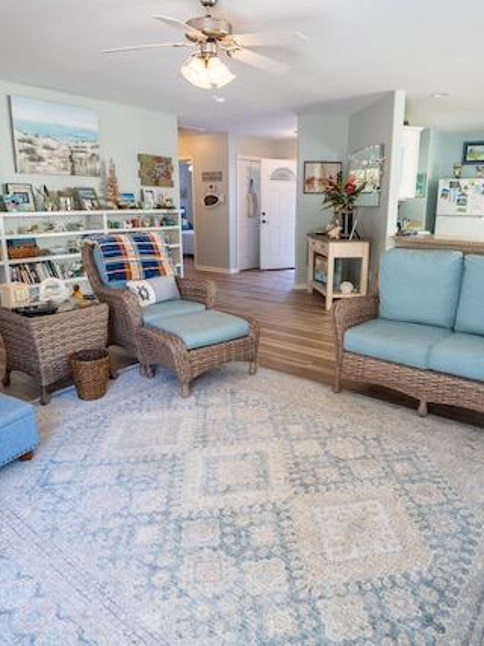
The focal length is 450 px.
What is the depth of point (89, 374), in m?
2.859
